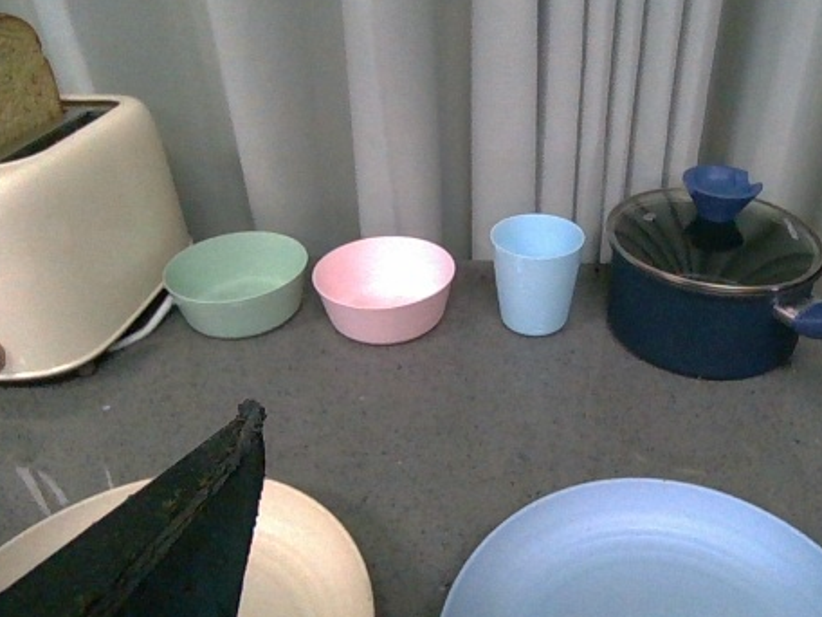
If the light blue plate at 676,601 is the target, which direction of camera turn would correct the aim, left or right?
Right.
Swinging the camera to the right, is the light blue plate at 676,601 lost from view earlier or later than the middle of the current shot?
Later.
